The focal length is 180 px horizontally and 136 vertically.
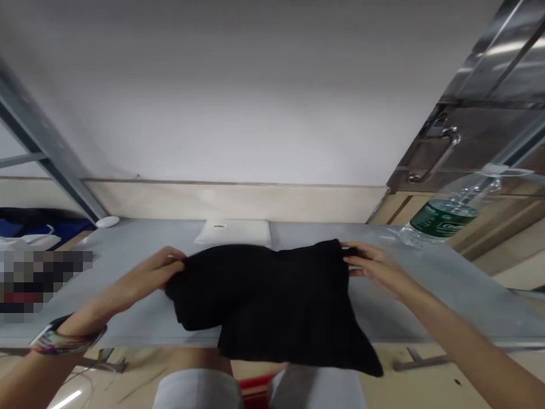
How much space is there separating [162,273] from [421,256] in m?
0.715

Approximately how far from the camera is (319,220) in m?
0.653

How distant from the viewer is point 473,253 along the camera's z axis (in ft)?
3.560

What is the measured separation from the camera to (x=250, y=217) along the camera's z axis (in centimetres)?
61.9

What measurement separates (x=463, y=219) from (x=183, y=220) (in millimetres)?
799

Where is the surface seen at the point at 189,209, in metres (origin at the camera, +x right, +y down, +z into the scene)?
(-0.276, 0.023, 0.580)

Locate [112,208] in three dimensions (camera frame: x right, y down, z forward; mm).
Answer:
(-520, 16, 552)

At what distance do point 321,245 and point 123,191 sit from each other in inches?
23.82

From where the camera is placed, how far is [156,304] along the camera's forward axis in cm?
32.0

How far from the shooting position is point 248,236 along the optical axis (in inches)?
20.59

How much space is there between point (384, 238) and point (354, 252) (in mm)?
288

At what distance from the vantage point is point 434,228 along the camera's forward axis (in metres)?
0.503

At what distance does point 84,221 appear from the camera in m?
0.560

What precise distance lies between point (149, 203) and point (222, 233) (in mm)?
274

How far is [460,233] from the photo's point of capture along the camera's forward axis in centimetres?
98.4

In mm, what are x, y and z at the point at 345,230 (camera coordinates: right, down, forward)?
(249, 116, 628)

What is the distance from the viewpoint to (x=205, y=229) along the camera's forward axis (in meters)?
0.545
